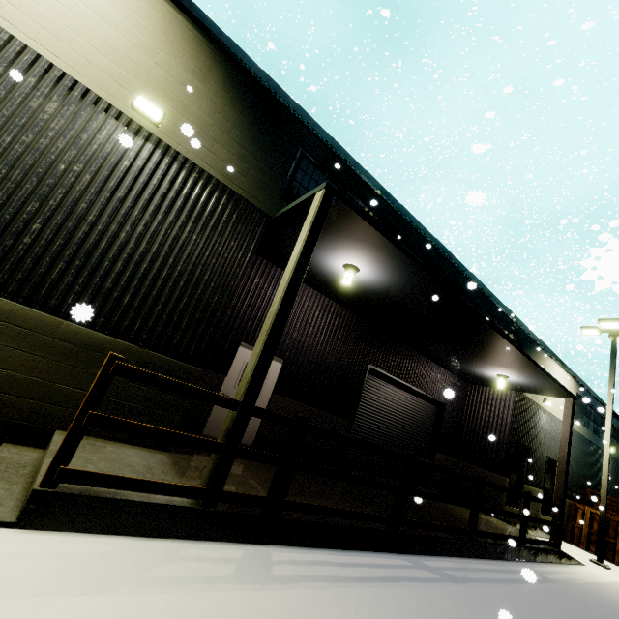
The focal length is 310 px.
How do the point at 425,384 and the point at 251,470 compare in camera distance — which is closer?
the point at 251,470

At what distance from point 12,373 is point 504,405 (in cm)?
1541

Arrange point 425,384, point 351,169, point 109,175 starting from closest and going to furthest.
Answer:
point 109,175, point 351,169, point 425,384

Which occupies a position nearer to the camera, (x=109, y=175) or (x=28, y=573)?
(x=28, y=573)

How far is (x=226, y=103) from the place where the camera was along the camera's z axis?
6305 millimetres

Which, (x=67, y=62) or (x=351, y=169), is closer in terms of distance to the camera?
(x=67, y=62)

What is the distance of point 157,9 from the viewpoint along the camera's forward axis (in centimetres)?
563

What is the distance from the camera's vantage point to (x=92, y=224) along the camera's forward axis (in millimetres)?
4938

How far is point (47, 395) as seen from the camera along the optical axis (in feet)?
14.9

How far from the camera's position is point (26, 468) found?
381 cm

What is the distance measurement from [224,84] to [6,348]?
19.8 feet

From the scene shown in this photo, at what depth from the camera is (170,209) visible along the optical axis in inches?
221

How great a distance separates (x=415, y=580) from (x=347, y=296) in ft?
21.3

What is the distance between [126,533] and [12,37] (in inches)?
271

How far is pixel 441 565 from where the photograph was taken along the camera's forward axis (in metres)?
5.89

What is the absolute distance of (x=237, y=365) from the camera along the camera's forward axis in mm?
8359

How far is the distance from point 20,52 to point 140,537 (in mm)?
6808

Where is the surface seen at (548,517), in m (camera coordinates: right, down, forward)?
(10.97, 9.55, 14.19)

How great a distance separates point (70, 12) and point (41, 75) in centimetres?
124

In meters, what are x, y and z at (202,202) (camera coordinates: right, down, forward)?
(-2.05, -2.05, 5.94)

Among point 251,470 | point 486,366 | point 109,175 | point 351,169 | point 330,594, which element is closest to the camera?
point 330,594

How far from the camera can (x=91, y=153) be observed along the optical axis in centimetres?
497

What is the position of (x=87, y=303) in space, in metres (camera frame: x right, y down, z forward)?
(-3.49, -0.10, 4.86)
